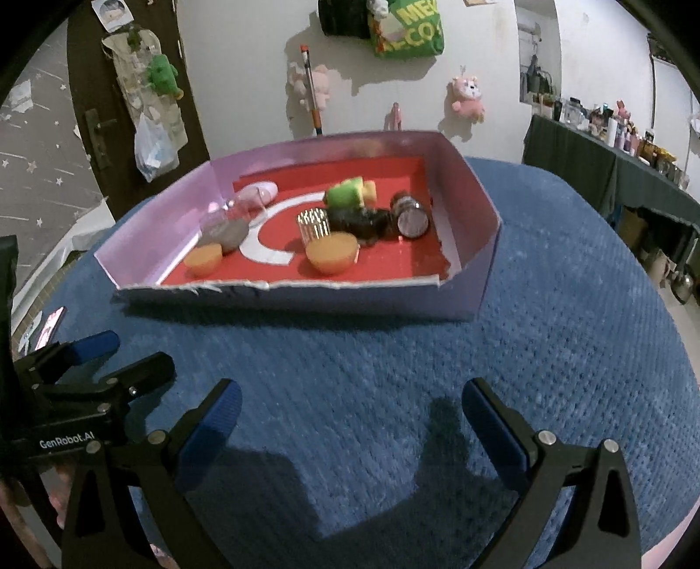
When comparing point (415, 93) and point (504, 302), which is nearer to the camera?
point (504, 302)

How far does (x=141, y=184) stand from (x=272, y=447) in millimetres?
1187

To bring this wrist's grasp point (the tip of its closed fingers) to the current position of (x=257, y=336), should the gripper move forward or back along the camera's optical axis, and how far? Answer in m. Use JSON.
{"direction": "forward", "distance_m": 0.037}

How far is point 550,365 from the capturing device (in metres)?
0.123

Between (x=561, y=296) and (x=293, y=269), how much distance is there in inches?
8.28

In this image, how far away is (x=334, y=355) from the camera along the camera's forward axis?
15.0cm

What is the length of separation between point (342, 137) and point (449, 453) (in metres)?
0.320

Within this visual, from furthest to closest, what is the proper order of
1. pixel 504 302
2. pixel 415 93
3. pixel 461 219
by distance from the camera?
pixel 415 93 → pixel 461 219 → pixel 504 302

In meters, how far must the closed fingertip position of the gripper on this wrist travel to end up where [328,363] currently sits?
0.023

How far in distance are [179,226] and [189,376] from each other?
222 millimetres

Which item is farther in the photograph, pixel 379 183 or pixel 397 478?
pixel 379 183

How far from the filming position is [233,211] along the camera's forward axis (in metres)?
0.286

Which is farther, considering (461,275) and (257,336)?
(257,336)

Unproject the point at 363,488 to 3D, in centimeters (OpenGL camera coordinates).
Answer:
(0.6, -8.2, -9.9)

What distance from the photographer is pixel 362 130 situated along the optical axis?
1.172 meters

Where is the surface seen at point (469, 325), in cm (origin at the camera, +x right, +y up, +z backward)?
(7.2, -1.3, -15.2)

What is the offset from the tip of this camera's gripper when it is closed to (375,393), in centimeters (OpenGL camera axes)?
(1.1, -0.9, -0.2)

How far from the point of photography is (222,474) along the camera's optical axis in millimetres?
106

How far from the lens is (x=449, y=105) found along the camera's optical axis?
1017 mm

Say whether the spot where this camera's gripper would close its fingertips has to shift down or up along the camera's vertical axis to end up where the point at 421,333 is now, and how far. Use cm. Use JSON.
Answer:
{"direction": "up", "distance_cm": 1.9}

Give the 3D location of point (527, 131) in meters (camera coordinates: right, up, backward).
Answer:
(0.993, 0.969, -1.024)

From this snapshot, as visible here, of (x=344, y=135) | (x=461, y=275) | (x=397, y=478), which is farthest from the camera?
(x=344, y=135)

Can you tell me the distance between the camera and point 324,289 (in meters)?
0.137

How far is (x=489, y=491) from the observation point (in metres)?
0.087

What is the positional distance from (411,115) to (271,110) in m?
0.717

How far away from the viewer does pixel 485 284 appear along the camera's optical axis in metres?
0.131
